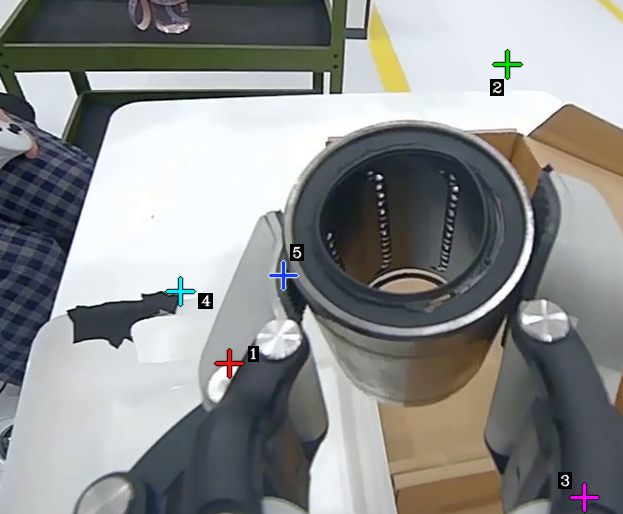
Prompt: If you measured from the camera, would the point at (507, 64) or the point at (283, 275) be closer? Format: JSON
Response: {"value": "point at (283, 275)"}

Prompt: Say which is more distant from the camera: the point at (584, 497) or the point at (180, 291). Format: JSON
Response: {"value": "point at (180, 291)"}

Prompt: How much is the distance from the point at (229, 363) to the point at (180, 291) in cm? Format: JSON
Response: {"value_cm": 39.7}

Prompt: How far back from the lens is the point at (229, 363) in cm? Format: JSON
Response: {"value_cm": 9.9}

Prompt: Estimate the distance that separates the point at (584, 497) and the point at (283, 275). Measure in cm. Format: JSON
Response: {"value_cm": 7.0}

